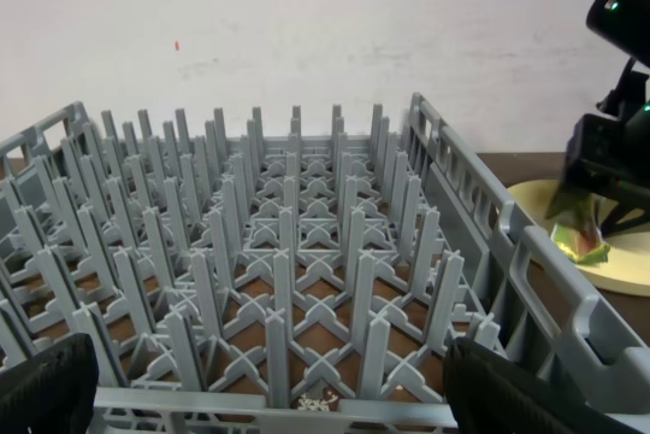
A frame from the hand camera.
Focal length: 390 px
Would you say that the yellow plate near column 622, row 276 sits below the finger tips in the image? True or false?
False.
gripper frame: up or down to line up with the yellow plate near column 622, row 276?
Down.
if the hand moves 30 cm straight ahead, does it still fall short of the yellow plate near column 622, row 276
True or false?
False.
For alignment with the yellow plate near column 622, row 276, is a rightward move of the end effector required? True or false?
True.
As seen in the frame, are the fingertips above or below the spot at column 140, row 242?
Below.
